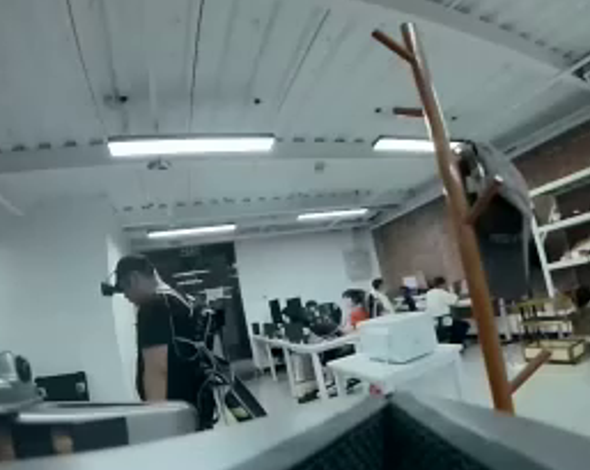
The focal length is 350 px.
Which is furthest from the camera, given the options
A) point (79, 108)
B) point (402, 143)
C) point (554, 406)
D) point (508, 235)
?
point (402, 143)

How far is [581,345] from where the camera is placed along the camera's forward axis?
2.50 metres

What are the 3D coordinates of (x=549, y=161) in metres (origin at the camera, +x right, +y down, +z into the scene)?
(2.924, -0.861, 3.251)

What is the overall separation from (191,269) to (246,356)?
1.55 m

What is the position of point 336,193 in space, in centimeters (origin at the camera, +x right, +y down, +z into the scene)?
(58.7, -60.1, 501.9)

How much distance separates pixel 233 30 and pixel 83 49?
909mm

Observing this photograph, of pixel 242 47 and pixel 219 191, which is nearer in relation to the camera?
pixel 242 47

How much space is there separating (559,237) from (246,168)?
143.21 inches

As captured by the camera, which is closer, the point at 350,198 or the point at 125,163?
the point at 125,163

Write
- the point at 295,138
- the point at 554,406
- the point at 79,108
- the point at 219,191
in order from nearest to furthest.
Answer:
1. the point at 554,406
2. the point at 79,108
3. the point at 295,138
4. the point at 219,191

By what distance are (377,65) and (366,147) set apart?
139.3 centimetres

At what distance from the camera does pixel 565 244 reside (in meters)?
3.03

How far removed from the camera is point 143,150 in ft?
7.63

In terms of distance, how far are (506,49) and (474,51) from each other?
29.8cm

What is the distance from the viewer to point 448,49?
7.159 ft

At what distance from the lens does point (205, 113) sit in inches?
111.04

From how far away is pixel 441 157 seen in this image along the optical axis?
0.52m

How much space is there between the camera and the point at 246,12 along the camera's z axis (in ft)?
5.92

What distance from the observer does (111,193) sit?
408.2 centimetres

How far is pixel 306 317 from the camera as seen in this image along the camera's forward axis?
3.64m

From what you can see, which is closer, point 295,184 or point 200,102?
point 200,102

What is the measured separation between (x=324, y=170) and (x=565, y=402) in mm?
3584

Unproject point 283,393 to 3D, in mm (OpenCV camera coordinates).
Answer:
(-210, 2058, 4418)
